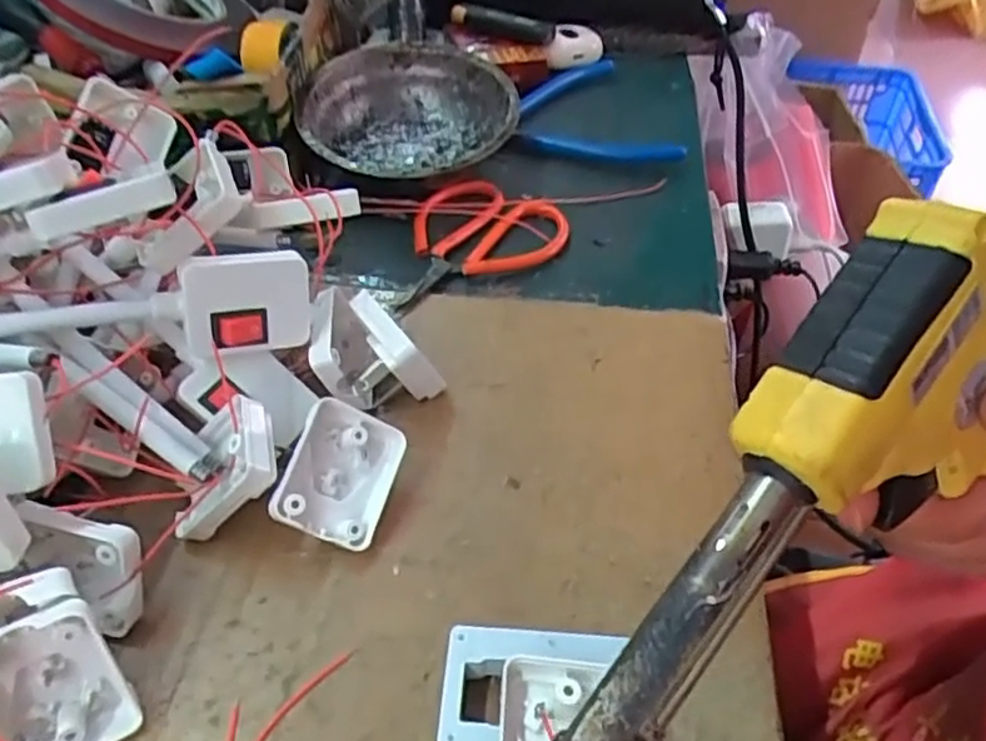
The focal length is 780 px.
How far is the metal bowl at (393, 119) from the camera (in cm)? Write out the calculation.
Edges: (295, 113), (519, 113)
True size ≈ 13.6 cm
Apparent size = 519 - 295 = 224 px
Depth = focal length · true size / apparent size = 780 · 13.6 / 224 = 47.4 cm
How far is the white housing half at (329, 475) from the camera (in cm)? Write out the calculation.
Edges: (366, 412), (312, 536)
True size ≈ 5.1 cm
Apparent size = √((366 - 312)² + (536 - 412)²) = 135 px
Depth = focal length · true size / apparent size = 780 · 5.1 / 135 = 29.5 cm
